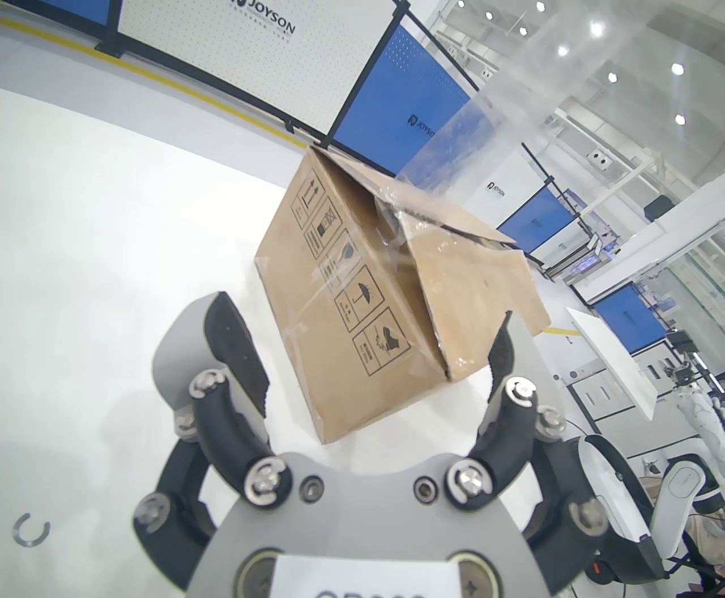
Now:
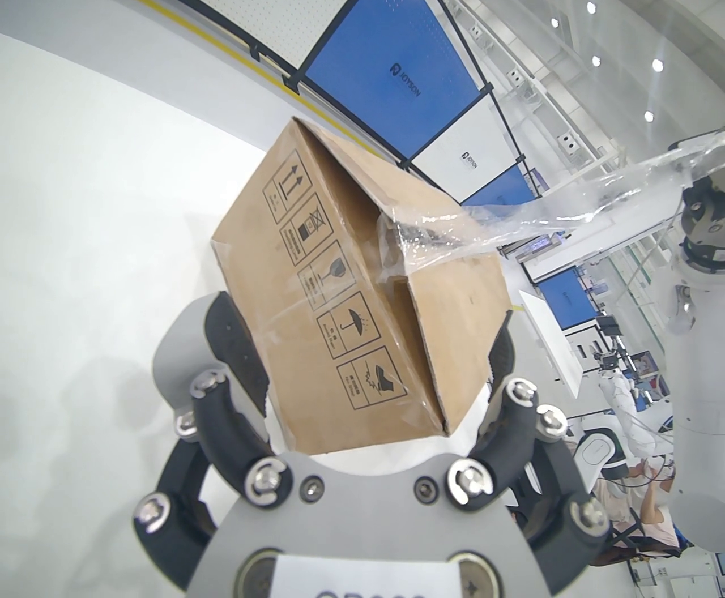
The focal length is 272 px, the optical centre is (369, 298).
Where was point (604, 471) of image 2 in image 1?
[695, 505]
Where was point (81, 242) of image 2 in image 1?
[156, 260]
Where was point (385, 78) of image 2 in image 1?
[404, 129]
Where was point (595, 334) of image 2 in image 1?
[665, 352]
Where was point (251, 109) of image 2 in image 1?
[289, 173]
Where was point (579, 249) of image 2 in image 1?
[632, 263]
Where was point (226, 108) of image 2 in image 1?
[268, 174]
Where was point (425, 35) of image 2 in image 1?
[436, 86]
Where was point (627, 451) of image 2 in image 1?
[719, 476]
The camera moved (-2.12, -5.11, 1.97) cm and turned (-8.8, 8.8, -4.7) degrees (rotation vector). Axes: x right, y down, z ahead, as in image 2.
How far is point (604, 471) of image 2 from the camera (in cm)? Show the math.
Same point in image 1: (695, 505)
Lens distortion: too large to triangulate
Depth by eye: about 140.8 cm
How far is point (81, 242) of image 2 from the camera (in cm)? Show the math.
Same point in image 1: (156, 260)
Lens distortion: too large to triangulate
Depth by eye: about 19.8 cm
